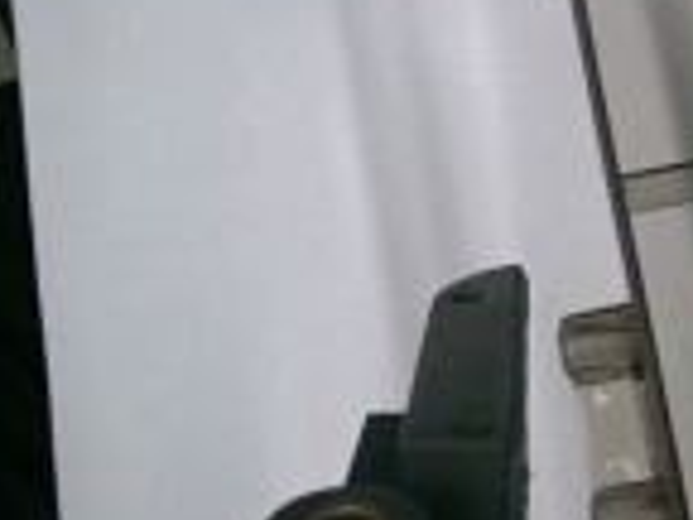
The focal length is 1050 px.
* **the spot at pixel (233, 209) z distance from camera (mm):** 252
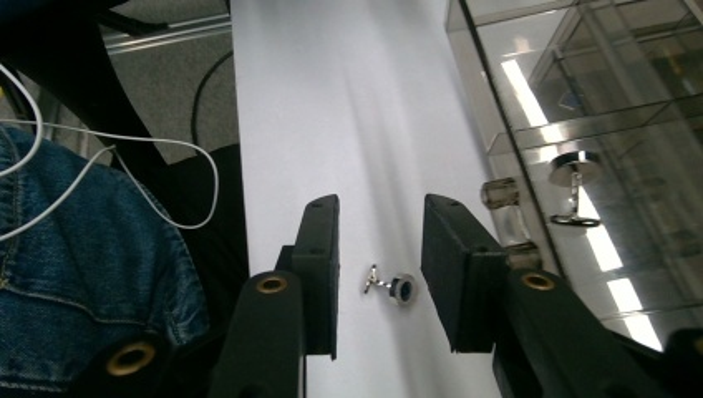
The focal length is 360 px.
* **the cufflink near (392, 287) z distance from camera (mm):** 192
